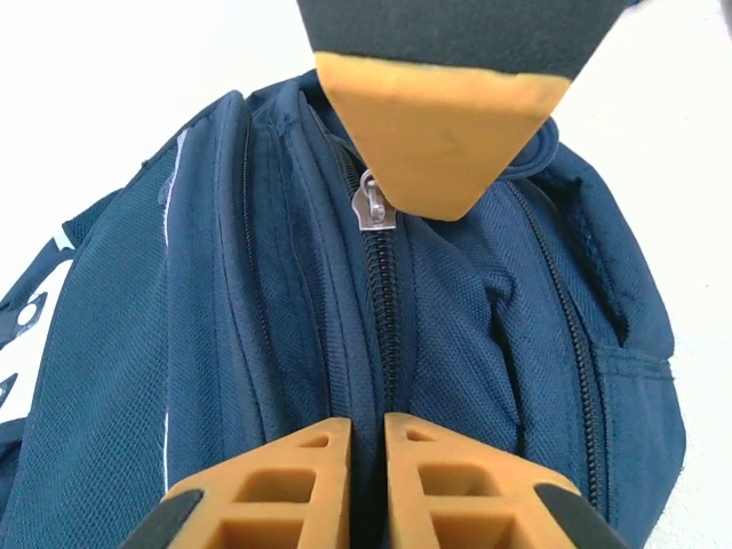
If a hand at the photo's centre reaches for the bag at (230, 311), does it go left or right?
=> left
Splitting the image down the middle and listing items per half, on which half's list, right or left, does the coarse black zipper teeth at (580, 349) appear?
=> right
